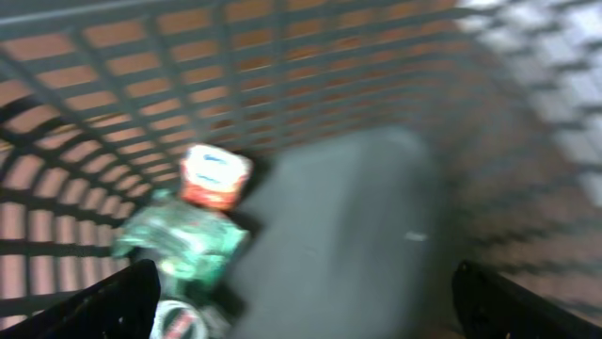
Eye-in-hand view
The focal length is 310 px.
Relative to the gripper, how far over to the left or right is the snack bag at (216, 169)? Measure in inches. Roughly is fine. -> left by 3 in
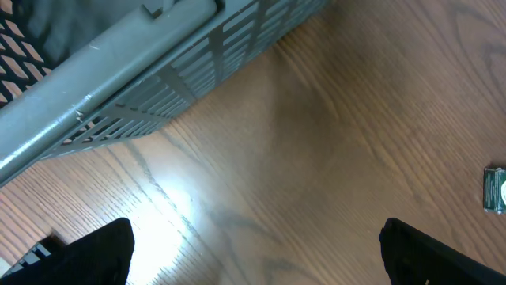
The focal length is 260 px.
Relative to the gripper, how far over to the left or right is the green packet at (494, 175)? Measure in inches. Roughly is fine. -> right by 14 in
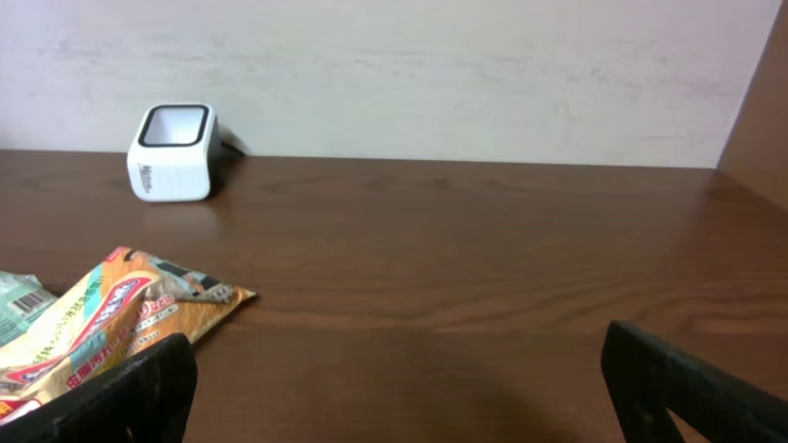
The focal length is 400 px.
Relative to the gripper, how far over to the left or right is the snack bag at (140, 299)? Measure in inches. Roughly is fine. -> left by 7 in
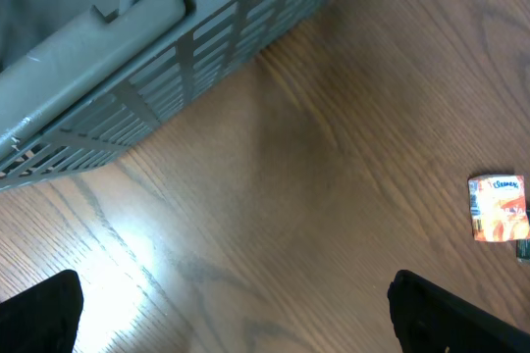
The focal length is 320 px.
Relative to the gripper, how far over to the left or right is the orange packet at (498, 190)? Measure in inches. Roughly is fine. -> right by 12 in
